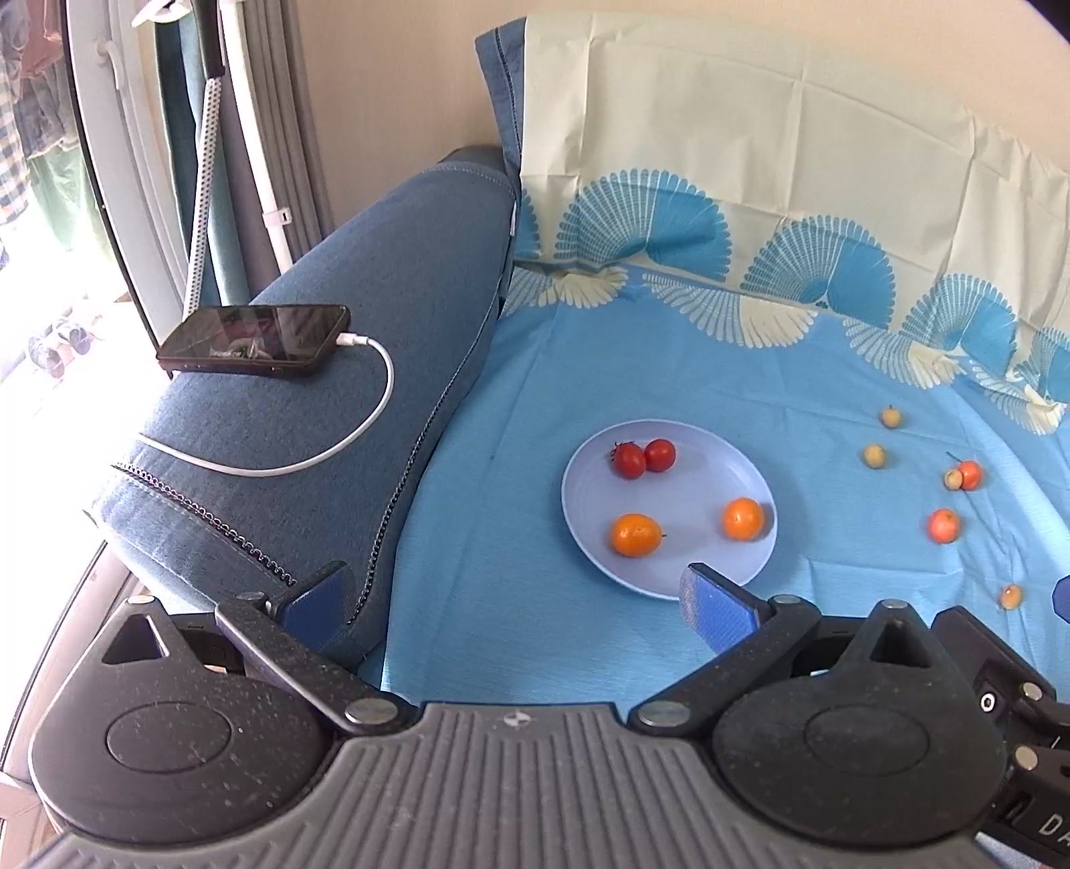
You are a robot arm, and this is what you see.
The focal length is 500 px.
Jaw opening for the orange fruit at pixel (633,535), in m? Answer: 0.043 metres.
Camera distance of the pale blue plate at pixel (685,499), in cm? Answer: 44.1 centimetres.
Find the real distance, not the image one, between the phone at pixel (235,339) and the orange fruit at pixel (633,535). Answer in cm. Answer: 34.7 centimetres.
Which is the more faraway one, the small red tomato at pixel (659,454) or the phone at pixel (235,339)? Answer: The small red tomato.
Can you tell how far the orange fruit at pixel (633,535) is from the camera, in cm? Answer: 38.4 centimetres.
